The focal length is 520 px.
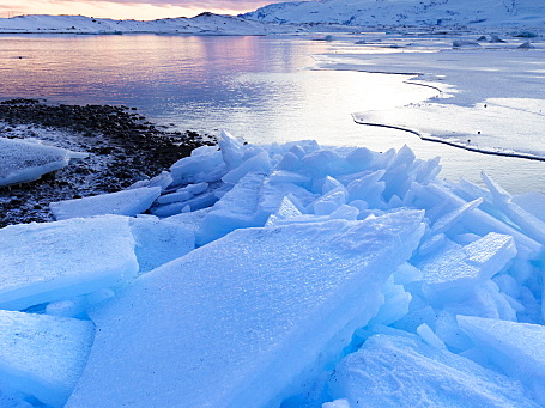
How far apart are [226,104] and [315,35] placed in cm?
4277

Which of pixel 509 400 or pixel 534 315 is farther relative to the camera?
pixel 534 315

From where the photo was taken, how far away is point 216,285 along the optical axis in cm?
205

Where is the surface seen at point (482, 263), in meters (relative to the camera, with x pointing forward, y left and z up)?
(2.20, -0.93, -0.26)

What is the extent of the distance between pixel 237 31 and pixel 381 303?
220ft

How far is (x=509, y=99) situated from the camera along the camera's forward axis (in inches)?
362

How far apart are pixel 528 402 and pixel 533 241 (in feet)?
4.30

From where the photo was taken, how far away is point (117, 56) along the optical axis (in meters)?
25.5

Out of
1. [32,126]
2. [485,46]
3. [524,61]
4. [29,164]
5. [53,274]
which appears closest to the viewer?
[53,274]

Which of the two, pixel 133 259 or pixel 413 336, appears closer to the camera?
pixel 413 336

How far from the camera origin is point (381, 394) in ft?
5.10

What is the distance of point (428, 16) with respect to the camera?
81212mm

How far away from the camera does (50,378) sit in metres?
1.74

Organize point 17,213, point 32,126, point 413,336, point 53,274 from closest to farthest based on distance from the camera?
point 413,336
point 53,274
point 17,213
point 32,126

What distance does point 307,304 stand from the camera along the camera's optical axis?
1722 millimetres

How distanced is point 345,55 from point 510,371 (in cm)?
2208

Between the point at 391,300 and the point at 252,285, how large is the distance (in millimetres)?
550

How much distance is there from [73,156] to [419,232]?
216 inches

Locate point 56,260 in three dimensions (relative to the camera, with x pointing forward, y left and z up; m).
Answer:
(2.50, 0.96, -0.27)

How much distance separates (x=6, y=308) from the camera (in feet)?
7.61

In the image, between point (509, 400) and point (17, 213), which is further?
point (17, 213)

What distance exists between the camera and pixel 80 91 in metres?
12.9

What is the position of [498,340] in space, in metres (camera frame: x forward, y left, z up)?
(1.73, -0.80, -0.48)
